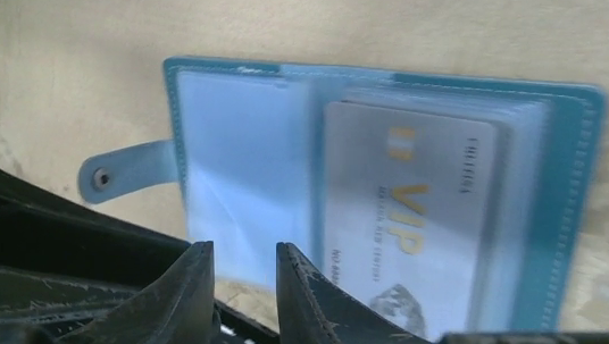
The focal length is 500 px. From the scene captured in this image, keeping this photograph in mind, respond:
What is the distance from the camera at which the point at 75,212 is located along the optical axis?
140 millimetres

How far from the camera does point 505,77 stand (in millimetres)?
151

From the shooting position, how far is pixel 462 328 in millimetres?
174

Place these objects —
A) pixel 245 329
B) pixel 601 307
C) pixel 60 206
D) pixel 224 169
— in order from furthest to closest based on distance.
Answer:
pixel 245 329 → pixel 224 169 → pixel 601 307 → pixel 60 206

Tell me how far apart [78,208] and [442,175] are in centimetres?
11.4

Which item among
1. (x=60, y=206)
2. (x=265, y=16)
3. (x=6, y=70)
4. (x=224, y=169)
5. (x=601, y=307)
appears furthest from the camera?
(x=6, y=70)

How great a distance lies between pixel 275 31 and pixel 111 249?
98 millimetres

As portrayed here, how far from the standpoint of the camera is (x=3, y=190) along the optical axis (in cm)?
12.7

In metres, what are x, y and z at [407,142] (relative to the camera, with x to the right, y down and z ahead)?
(0.032, -0.009, 0.163)

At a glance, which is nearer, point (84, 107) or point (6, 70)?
point (84, 107)

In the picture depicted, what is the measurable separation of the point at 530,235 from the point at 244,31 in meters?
0.122

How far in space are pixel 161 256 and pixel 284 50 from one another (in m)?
0.087

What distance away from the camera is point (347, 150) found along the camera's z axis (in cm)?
17.5

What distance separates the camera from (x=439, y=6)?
6.02 inches

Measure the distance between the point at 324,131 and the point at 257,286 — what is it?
94 mm

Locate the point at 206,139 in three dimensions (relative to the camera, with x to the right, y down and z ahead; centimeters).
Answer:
(-4.2, -1.4, 20.6)

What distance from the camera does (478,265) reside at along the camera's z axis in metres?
0.164

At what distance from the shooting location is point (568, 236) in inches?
6.06

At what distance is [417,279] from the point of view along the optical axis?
178mm

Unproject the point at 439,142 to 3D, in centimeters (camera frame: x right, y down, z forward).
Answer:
(4.1, -0.9, 15.7)

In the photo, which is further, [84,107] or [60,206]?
[84,107]

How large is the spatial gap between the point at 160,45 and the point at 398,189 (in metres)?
0.123

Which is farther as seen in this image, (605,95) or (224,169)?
(224,169)
